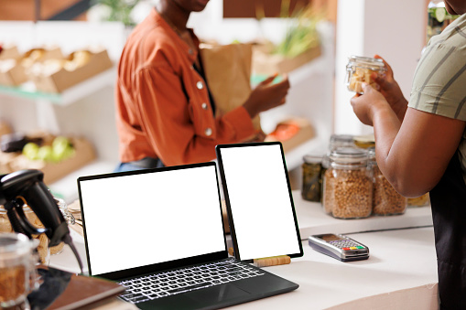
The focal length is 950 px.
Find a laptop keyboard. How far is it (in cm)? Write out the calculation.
Position in the image: (185, 280)
Edge pixels: (121, 294), (260, 271)
Span in pixels = sqrt((260 - 121)**2 + (294 - 271)**2) = 141 px
Actual span ~ 27.1 cm
Depth = focal length * actual span / span in pixels = 950 * 27.1 / 141 = 182.6 cm
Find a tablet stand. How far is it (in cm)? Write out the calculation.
Position in the image: (267, 260)
Edge pixels: (228, 252), (289, 262)
Span in pixels = sqrt((289 - 228)**2 + (262 - 252)**2) = 62 px
Actual span ~ 12.7 cm
Depth = focal length * actual span / span in pixels = 950 * 12.7 / 62 = 194.6 cm
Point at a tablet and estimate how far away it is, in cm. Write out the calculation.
Position in the image: (258, 200)
Edge pixels: (244, 144), (272, 256)
Span in pixels = sqrt((272 - 244)**2 + (256 - 144)**2) = 115 px
Actual span ~ 24.3 cm
Depth = focal length * actual span / span in pixels = 950 * 24.3 / 115 = 200.7 cm
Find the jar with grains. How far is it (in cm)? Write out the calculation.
Position in the image: (348, 185)
Edge pixels: (348, 147), (348, 218)
Span in pixels = 218 - 147 = 71 px
Actual span ~ 16.4 cm
Depth = focal length * actual span / span in pixels = 950 * 16.4 / 71 = 219.4 cm
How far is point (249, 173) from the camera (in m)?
2.004
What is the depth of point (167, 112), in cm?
242.3
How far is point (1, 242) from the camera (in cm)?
151.3
